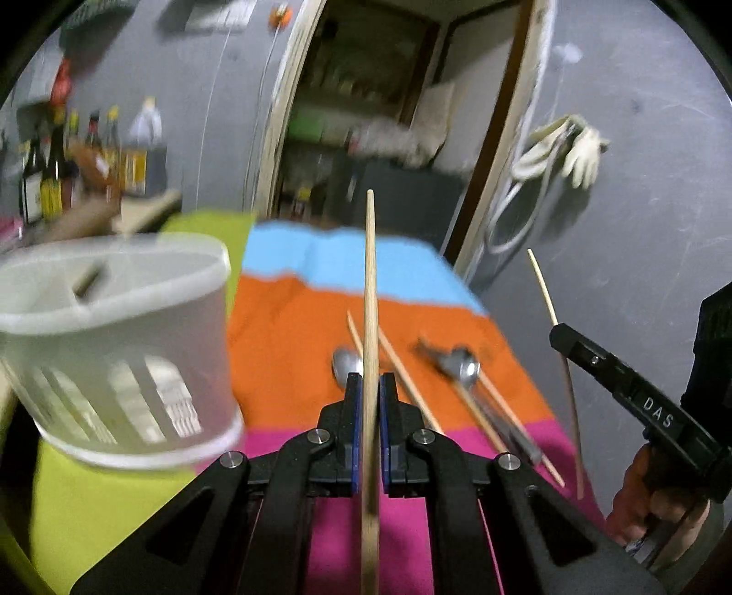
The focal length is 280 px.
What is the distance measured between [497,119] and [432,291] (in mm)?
806

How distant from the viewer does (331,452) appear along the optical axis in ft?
0.24

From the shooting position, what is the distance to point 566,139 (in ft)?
1.82

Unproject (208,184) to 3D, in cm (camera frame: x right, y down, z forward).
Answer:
(-41.3, -32.3, 59.2)

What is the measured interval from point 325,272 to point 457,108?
145.5 centimetres

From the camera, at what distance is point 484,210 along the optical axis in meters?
0.86

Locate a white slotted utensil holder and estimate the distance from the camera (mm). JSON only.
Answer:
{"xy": [137, 348], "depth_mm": 83}

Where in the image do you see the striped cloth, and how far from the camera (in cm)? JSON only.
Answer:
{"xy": [293, 330], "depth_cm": 26.8}

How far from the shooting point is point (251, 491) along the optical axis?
0.198ft

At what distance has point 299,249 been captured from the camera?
385 millimetres

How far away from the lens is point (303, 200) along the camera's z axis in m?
1.71

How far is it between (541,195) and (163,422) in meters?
0.95

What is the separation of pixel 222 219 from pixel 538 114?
3.265 feet

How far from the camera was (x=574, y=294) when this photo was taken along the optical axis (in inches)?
25.64

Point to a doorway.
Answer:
(375, 115)

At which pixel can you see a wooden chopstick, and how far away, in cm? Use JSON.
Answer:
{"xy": [371, 275], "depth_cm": 15.7}

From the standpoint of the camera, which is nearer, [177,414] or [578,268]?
[177,414]

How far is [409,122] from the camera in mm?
1612

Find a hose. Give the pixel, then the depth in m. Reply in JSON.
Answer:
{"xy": [547, 174], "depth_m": 0.634}

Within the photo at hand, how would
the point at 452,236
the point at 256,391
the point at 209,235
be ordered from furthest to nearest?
the point at 452,236 > the point at 209,235 > the point at 256,391

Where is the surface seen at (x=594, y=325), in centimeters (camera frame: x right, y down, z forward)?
(61.8, 4.4, 58.4)

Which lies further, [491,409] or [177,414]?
[491,409]
